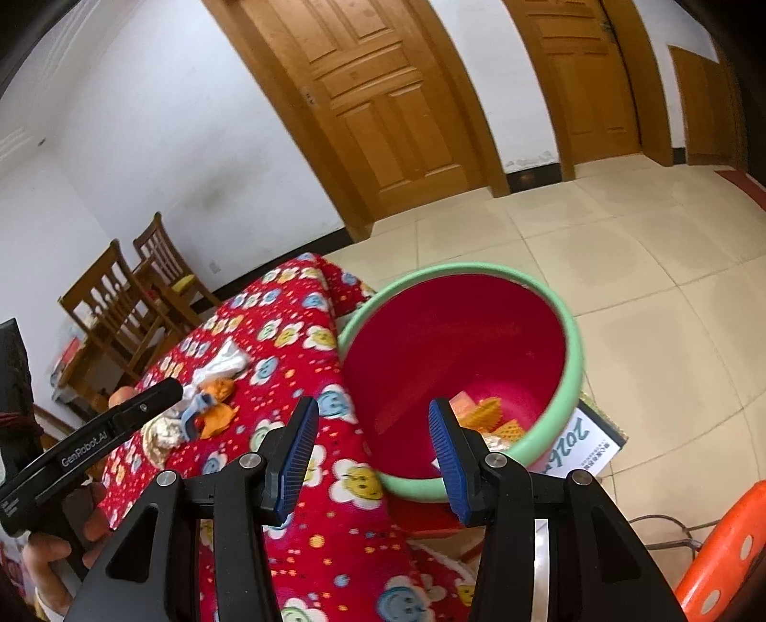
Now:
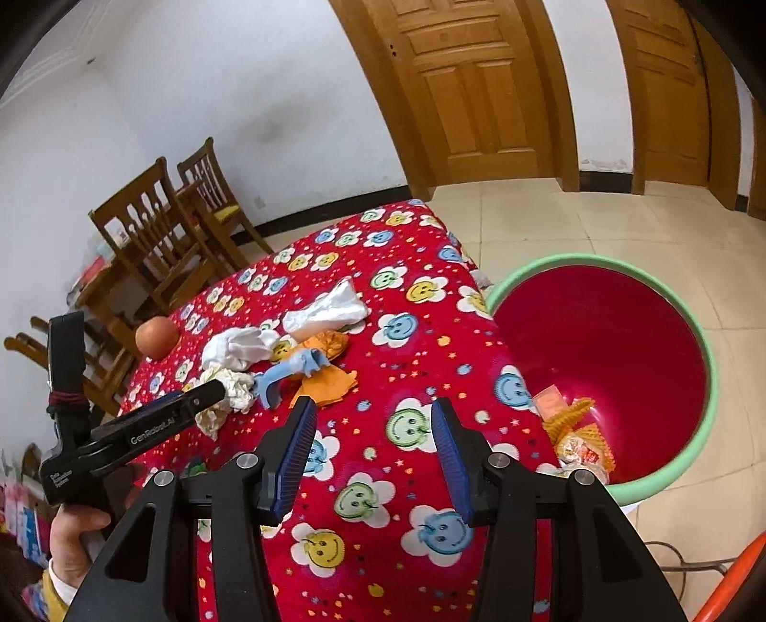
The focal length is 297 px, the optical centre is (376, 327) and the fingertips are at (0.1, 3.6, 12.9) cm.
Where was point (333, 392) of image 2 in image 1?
[223, 422]
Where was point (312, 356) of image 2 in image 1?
[202, 398]
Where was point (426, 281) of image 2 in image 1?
[289, 327]
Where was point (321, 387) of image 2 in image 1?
[215, 420]
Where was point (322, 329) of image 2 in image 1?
[216, 379]
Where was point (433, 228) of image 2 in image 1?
[306, 280]
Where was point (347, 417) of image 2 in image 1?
[231, 438]
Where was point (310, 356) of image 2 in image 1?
[201, 398]
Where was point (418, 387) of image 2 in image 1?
[270, 411]
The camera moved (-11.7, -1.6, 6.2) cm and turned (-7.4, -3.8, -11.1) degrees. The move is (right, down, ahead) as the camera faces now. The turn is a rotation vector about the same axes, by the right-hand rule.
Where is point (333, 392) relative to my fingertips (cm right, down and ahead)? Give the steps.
Same point in image 1: (223, 422)
Lens distortion: too large to triangulate
Depth by eye: about 20.9 cm
Right of the camera = (x - centre x) * depth / focal length = (333 - 376) * 20.9 / 297 = -3.0 cm
Down from the camera = (y - centre y) * depth / focal length = (392 - 327) * 20.9 / 297 = 4.6 cm
Offset = (right, down, depth) - fingertips = (-3.0, 4.6, 20.9) - (0.1, 3.6, 12.9) = (-3.1, 1.0, 8.0) cm
Between the fingers? no
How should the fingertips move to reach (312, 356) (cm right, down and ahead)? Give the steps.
Same point in image 1: (202, 398)
Lens distortion: too large to triangulate
Depth by eye: about 20.8 cm
Right of the camera = (x - centre x) * depth / focal length = (312 - 376) * 20.8 / 297 = -4.5 cm
Down from the camera = (y - centre y) * depth / focal length = (356 - 327) * 20.8 / 297 = 2.0 cm
Offset = (right, down, depth) - fingertips = (-4.5, 2.0, 20.8) - (0.1, 3.6, 12.9) = (-4.6, -1.6, 7.9) cm
Between the fingers? no
